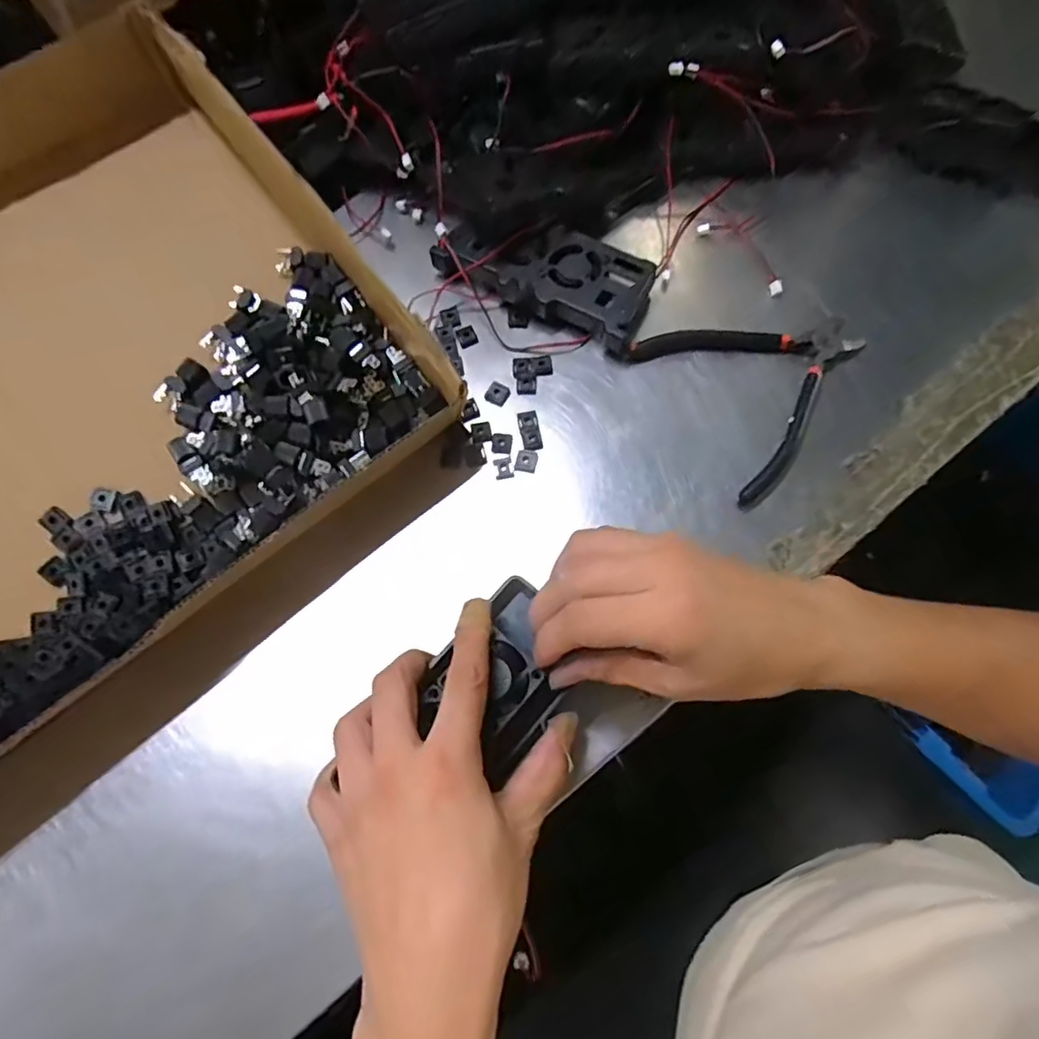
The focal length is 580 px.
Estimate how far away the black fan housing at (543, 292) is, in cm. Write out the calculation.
Opposite edges: (431, 247), (644, 319)
Actual span across the line of sight ≈ 15.3 cm
Span in the image = sqrt((644 - 431)^2 + (319 - 247)^2) = 225 px
Depth = focal length * actual span / span in the image = 580 * 15.3 / 225 = 39.4 cm
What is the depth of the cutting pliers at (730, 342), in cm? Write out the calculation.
Opposite edges: (633, 343), (757, 505)
Actual span across the line of sight ≈ 13.0 cm
Span in the image = sqrt((757 - 633)^2 + (505 - 343)^2) = 204 px
Depth = focal length * actual span / span in the image = 580 * 13.0 / 204 = 37.0 cm
